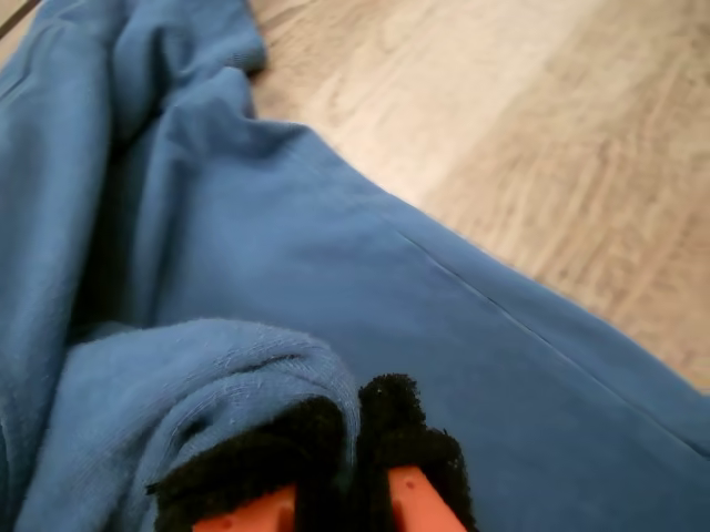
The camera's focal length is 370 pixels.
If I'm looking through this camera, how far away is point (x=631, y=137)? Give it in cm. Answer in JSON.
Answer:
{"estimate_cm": 13.9}
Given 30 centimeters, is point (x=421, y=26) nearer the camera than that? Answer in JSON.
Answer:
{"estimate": true}
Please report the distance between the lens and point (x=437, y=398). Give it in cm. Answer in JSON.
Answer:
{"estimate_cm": 13.1}
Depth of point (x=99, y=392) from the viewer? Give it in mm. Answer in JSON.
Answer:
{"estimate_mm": 121}
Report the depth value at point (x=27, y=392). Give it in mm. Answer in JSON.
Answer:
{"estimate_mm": 127}
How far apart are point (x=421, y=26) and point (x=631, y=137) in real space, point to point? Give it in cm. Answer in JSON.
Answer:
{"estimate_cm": 9.9}
